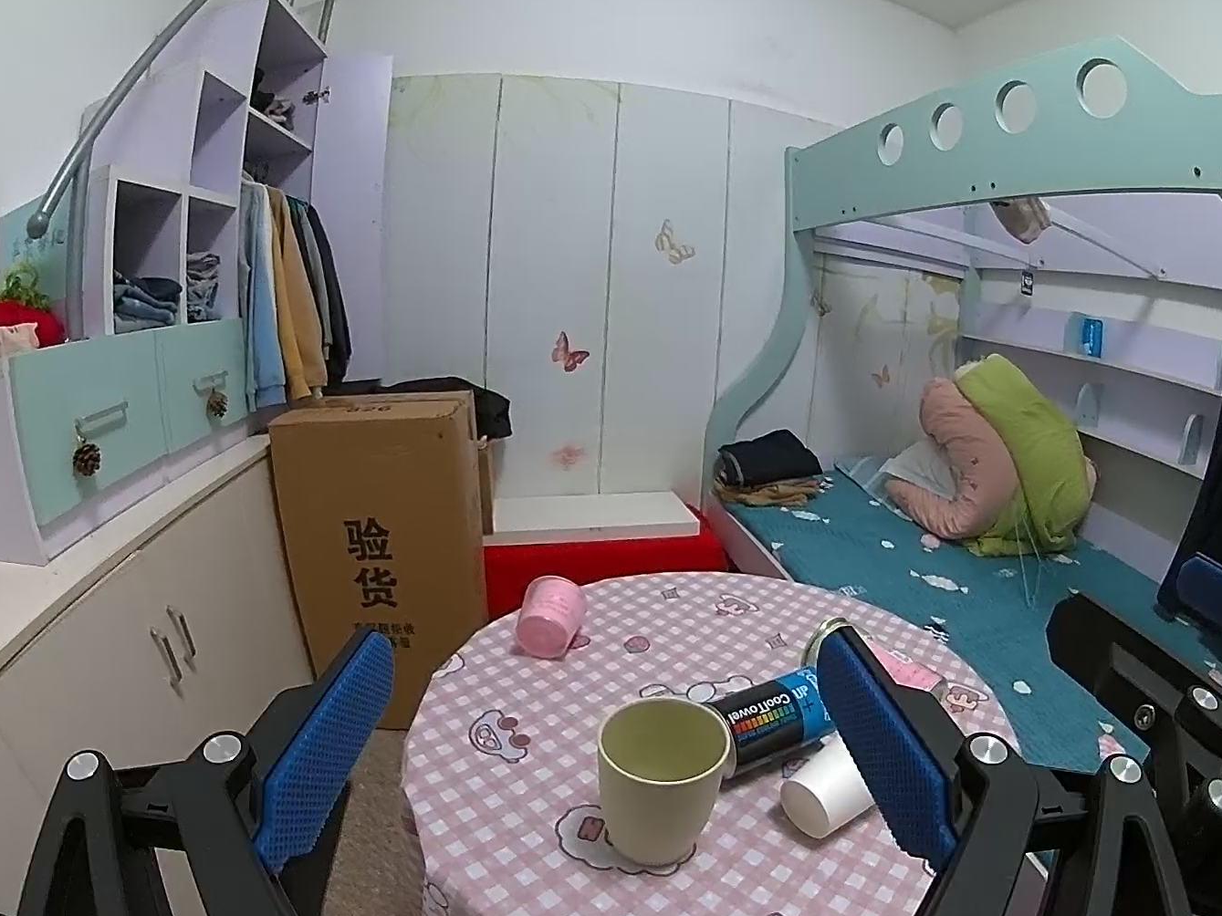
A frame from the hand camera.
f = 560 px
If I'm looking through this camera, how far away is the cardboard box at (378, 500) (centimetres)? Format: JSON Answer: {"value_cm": 112.9}
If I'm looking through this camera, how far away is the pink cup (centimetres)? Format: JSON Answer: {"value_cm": 54.1}
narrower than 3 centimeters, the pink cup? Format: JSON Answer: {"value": false}
